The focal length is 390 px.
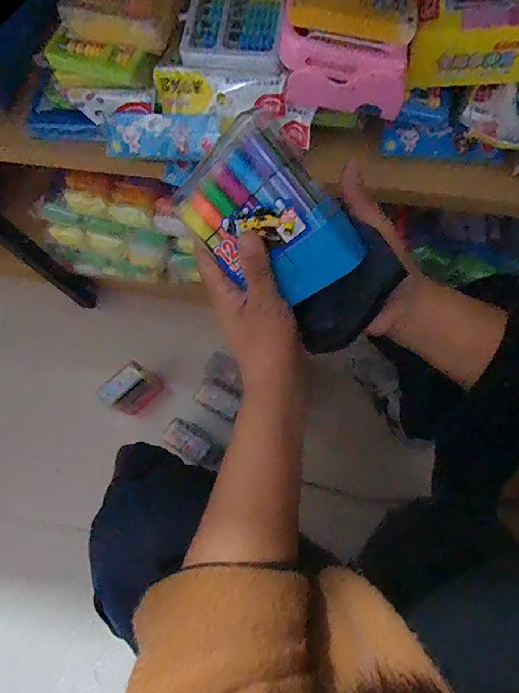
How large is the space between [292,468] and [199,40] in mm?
404

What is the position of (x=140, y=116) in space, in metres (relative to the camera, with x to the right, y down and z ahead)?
(-0.120, -0.232, 0.397)

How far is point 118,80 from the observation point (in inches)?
15.85

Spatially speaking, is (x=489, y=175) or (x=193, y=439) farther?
(x=193, y=439)

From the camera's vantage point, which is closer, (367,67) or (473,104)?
(367,67)

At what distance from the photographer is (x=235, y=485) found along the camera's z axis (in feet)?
0.918

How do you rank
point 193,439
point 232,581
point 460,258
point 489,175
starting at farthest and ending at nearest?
1. point 193,439
2. point 460,258
3. point 489,175
4. point 232,581

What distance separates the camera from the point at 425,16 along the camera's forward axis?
337mm

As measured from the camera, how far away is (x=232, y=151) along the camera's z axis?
250 millimetres

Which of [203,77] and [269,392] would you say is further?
[203,77]

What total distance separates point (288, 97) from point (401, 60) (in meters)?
0.102

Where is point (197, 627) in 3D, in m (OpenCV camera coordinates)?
(-0.038, 0.170, 0.233)

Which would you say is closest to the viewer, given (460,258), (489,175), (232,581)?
(232,581)

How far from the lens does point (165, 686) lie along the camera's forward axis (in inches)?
8.56

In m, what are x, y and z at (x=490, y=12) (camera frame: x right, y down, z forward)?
(0.194, -0.280, 0.327)

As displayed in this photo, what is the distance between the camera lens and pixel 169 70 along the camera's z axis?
0.377 metres

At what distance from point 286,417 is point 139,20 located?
1.304 ft

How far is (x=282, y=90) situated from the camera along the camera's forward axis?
36.9cm

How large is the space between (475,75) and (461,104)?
0.030 metres

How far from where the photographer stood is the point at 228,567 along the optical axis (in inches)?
9.94

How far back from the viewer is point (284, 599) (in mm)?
256

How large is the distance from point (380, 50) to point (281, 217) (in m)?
0.200

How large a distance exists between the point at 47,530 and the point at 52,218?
0.678m
